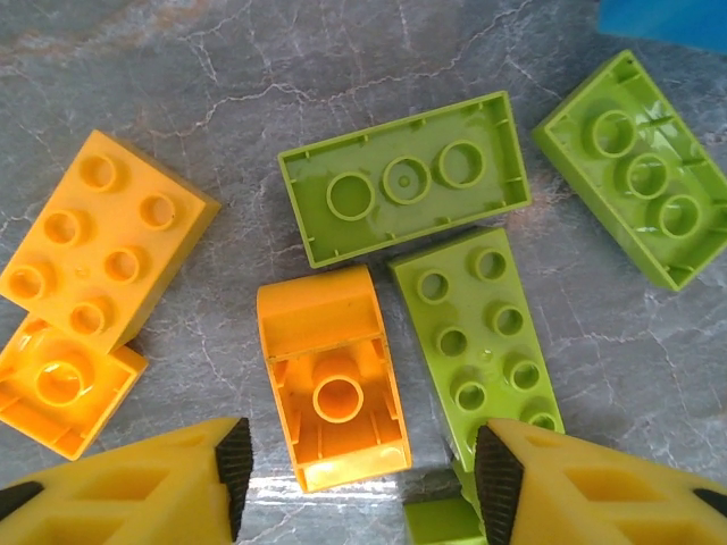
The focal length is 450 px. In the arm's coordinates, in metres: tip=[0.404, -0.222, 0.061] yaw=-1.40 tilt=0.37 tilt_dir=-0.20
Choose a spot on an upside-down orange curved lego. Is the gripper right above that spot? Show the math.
Upside-down orange curved lego: pixel (329, 392)
Going straight down, the gripper lands at: (351, 394)
Offset right in the image ≈ -0.006 m
Offset up in the image ≈ 0.000 m
Image right, in the arm's axes = (cos(yaw), sin(yaw)) = (cos(-1.40), sin(-1.40)) = (0.170, -0.985)
Image up, in the arm's axes = (-sin(yaw), cos(yaw)) = (0.985, 0.170)
Move = offset right × image right + offset up × image up = -0.006 × (0.170, -0.985) + 0.000 × (0.985, 0.170) = (-0.001, 0.006) m
Goal = tip + move = (0.404, -0.222) + (-0.001, 0.006) = (0.403, -0.216) m
Distance to move = √((-0.001)² + 0.006²) = 0.006 m
Lined up (within 0.02 m)? 0.006 < 0.02, so yes
